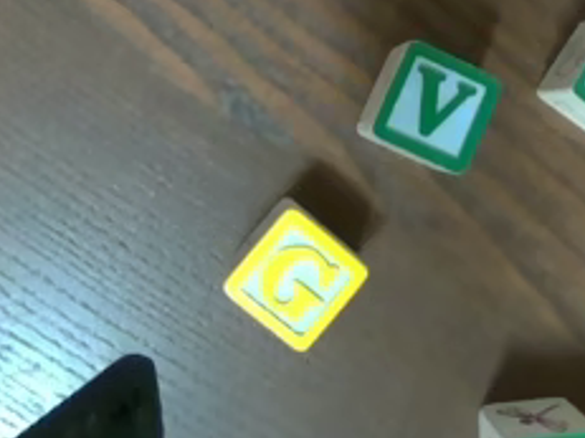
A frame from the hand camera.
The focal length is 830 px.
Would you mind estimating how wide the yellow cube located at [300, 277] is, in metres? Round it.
approximately 0.03 meters
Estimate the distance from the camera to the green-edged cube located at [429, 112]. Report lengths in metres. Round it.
approximately 0.24 meters
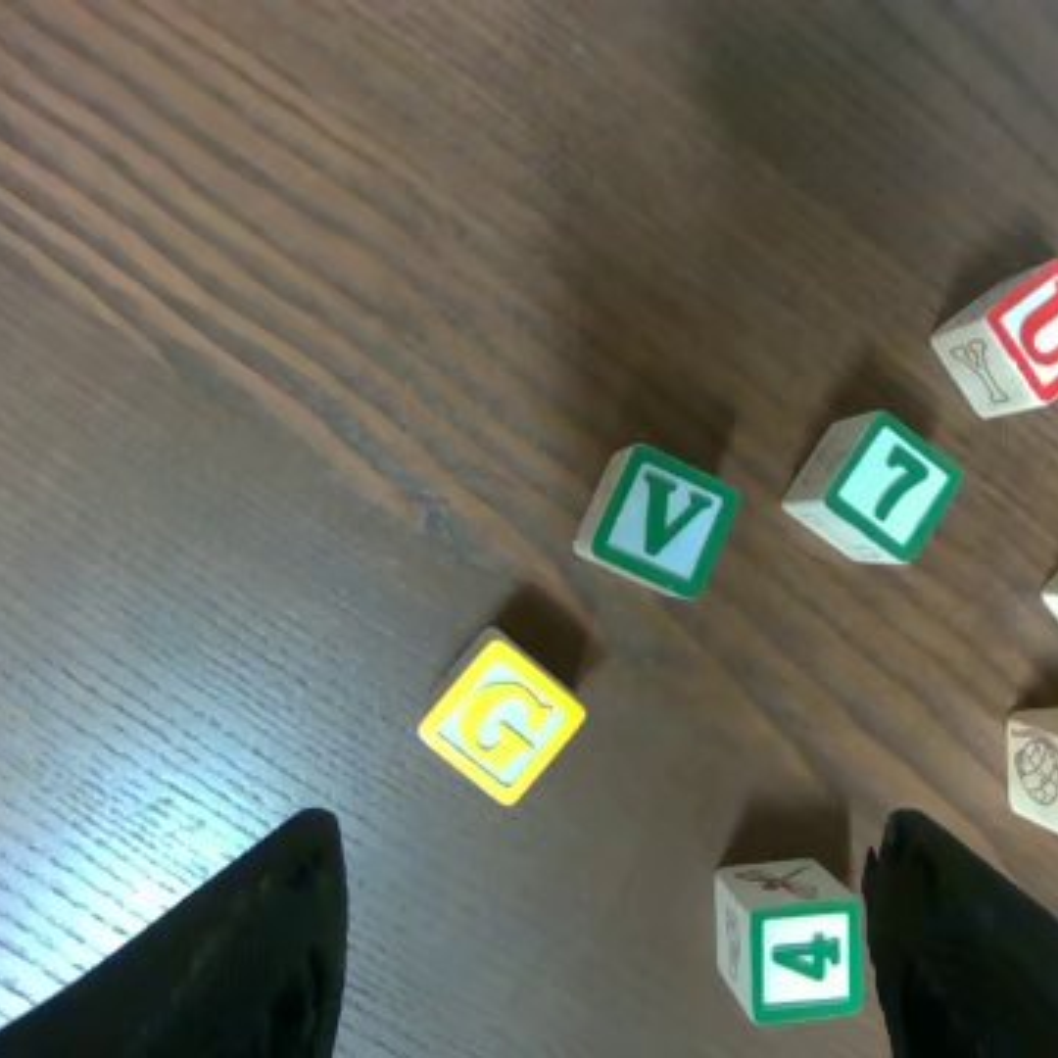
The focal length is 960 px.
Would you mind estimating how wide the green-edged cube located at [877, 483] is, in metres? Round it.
approximately 0.04 meters
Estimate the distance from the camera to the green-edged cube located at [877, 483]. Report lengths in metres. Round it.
approximately 0.24 meters
